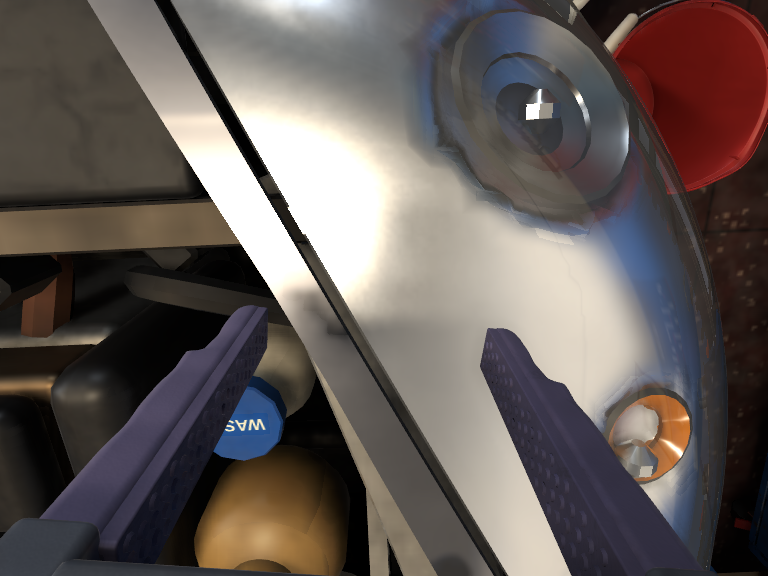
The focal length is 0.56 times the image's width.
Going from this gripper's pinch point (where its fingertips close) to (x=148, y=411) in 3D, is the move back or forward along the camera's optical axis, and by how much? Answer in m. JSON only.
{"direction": "back", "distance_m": 0.069}

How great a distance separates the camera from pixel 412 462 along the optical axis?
247 millimetres

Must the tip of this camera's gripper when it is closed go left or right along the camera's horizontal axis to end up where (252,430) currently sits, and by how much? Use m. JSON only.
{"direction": "left", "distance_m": 0.089}

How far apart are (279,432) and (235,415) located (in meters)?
0.03

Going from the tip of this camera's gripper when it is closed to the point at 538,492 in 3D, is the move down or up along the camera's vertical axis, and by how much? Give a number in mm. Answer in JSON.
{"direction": "down", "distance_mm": 31}

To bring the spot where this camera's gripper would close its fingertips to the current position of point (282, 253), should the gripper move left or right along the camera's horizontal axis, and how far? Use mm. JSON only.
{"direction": "left", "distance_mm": 48}

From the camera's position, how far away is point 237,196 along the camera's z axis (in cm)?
21.7

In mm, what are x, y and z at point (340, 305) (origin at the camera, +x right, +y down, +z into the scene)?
(-29, 11, 291)

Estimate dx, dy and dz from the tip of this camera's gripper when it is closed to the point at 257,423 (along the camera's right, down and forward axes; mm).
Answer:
(-85, 76, 142)

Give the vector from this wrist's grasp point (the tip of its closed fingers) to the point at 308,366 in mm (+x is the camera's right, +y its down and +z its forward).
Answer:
(-60, 46, 199)

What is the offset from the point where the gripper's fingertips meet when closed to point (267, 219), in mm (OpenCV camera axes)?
(-55, -53, 52)

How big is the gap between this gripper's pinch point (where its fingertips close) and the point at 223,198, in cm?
11.0

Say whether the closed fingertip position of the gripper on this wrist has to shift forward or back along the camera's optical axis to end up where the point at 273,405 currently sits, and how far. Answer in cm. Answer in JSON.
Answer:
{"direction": "forward", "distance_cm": 13.9}

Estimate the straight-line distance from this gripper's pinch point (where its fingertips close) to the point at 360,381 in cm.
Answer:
7.6

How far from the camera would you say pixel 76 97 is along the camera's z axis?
24.8cm

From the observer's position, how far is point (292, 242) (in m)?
0.22

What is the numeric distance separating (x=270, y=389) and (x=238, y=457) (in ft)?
0.18

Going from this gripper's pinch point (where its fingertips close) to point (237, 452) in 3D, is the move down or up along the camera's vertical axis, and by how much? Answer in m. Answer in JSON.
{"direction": "down", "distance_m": 0.099}

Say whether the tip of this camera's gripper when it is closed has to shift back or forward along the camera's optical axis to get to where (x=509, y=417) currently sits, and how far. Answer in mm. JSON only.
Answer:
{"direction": "back", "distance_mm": 33}
